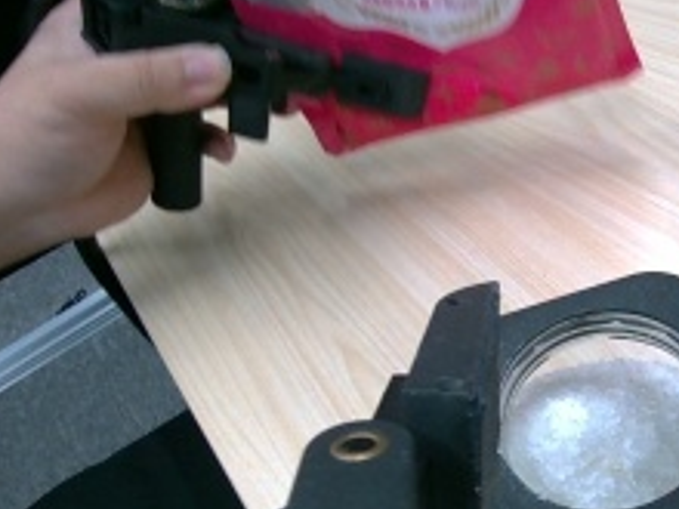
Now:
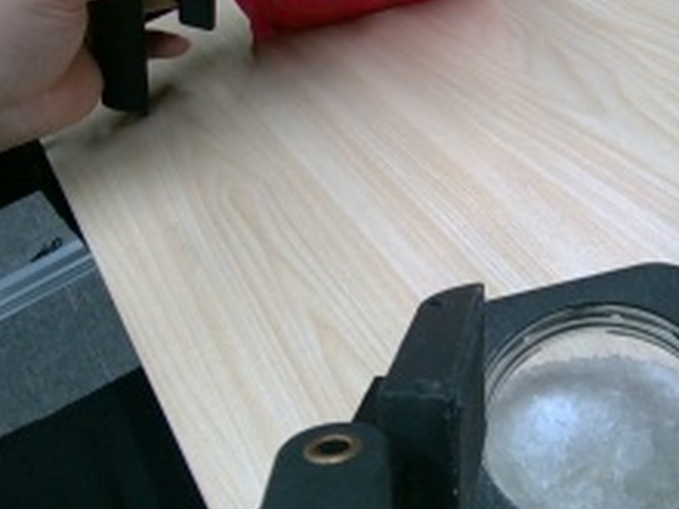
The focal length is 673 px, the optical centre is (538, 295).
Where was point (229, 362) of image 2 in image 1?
[266, 391]
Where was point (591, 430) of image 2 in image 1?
[600, 426]
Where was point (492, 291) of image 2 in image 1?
[504, 305]
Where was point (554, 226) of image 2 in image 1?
[557, 245]
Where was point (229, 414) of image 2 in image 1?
[269, 439]
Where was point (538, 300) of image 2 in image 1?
[545, 312]
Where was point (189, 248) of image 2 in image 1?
[221, 289]
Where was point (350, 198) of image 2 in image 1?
[366, 233]
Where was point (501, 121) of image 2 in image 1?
[502, 151]
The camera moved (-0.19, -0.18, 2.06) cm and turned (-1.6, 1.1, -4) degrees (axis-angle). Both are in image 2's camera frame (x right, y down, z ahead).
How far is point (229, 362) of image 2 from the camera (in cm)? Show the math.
Match in image 1: (266, 391)
Lens distortion: small
Corrected for the turn = (266, 391) rotated by (1.6, -1.1, 4) degrees = (246, 353)
Parallax in x = 246 - 229 = 17 px
Pixels from centre = 246 - 538 = -292 px
Depth = (focal length * move right - pixels from centre * move ahead) / parallax = (673 * (-0.19) - (-292) * 2.06) / 17 = (-127.87 - (-601.52)) / 17 = 473.65 / 17 = 27.9 cm
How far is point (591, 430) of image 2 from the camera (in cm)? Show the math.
Match in image 1: (600, 426)
Lens distortion: small
Corrected for the turn = (600, 426) rotated by (1.6, -1.1, 4) degrees = (578, 410)
Parallax in y = 410 - 430 = -20 px
Pixels from centre = 410 - 295 = 115 px
Depth = (focal length * move down - pixels from centre * move ahead) / parallax = (673 * (-0.18) - 115 * 2.06) / (-20) = (-121.14 - 236.9) / (-20) = -358.04 / (-20) = 17.9 cm
